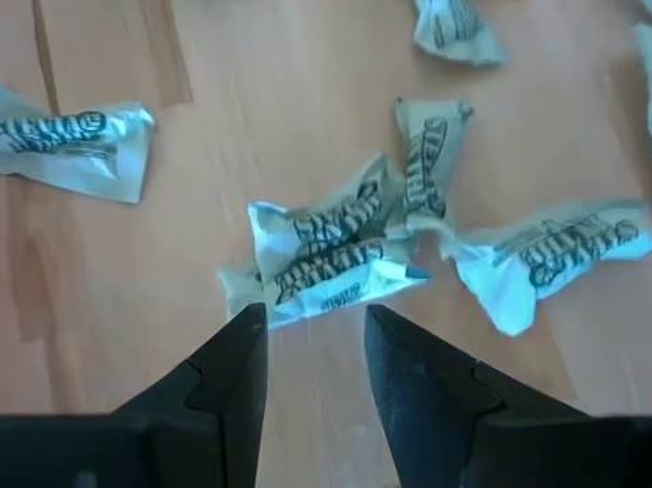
Give the lateral move that would center the gripper on the crinkled packet near (79, 152). No need to be exact.
Something like 7 centimetres left.
How far forward is the crinkled packet near (79, 152), measured from the fingertips along where the gripper points? No need to be exact.
4 centimetres.
